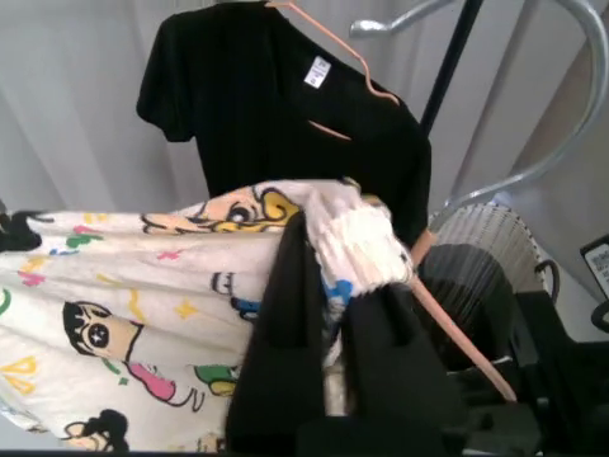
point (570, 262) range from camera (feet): 5.0
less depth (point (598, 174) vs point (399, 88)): point (399, 88)
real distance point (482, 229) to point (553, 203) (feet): 1.8
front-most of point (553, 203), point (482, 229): point (482, 229)
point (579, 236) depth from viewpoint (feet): 4.9
